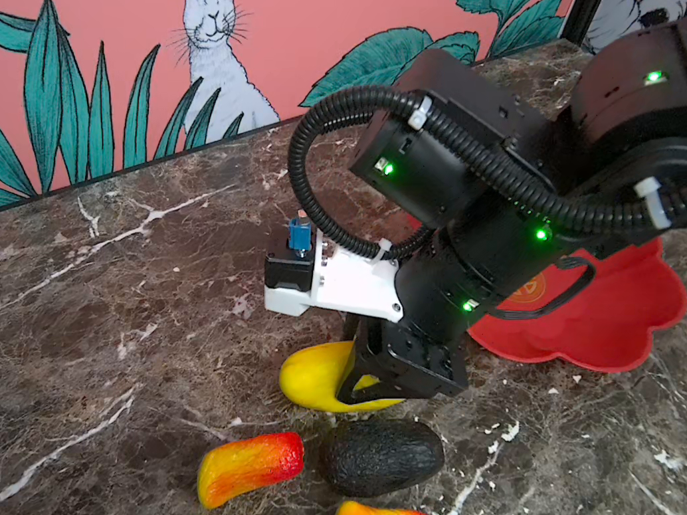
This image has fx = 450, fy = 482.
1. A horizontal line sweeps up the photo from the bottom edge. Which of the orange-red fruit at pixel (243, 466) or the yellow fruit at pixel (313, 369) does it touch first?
the orange-red fruit
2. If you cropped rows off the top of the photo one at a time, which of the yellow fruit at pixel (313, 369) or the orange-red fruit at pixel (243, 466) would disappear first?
the yellow fruit
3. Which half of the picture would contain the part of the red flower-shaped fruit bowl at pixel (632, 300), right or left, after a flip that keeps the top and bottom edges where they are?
left
